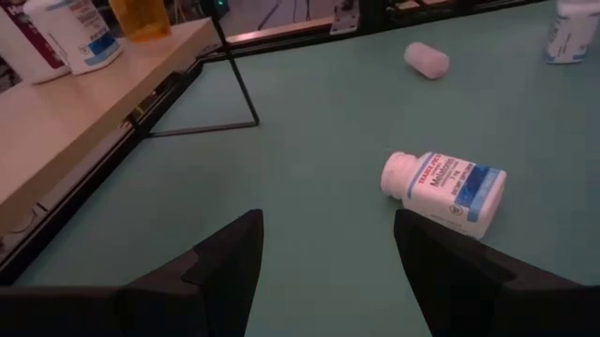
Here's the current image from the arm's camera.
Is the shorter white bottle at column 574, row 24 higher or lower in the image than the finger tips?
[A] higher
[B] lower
[A] higher
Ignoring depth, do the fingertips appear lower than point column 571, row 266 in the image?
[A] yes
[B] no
[B] no
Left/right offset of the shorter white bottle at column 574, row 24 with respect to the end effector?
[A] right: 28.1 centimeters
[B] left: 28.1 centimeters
[A] right: 28.1 centimeters
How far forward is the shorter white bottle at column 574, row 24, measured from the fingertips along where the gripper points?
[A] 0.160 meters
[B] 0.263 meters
[B] 0.263 meters
